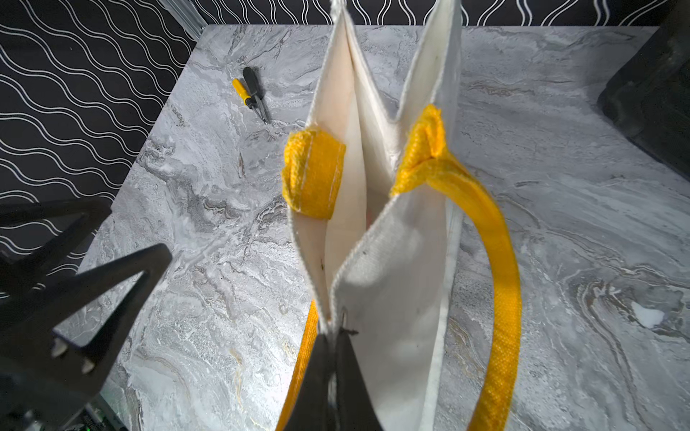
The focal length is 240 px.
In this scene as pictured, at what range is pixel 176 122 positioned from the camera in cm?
50.7

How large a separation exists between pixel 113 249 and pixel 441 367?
575 millimetres

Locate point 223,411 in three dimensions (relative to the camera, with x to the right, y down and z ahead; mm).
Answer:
(-144, 242, 311)

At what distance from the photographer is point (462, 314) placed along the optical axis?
10.54 inches

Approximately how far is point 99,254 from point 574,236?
74.3cm

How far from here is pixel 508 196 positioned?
28.4 cm

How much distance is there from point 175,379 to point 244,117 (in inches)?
15.98

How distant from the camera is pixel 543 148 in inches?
11.30

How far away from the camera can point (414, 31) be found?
393 millimetres

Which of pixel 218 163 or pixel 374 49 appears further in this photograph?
pixel 218 163

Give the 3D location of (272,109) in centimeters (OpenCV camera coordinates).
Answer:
(-11.1, -17.2, 43.6)

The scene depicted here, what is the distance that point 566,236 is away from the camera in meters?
0.26

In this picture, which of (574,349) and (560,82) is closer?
(574,349)

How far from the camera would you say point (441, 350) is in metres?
0.26

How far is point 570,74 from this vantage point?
0.990ft

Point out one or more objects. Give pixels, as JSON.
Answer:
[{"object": "pouch", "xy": [392, 298]}]

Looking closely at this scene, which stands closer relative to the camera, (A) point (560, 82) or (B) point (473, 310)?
(B) point (473, 310)

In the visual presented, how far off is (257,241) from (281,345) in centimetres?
14.1
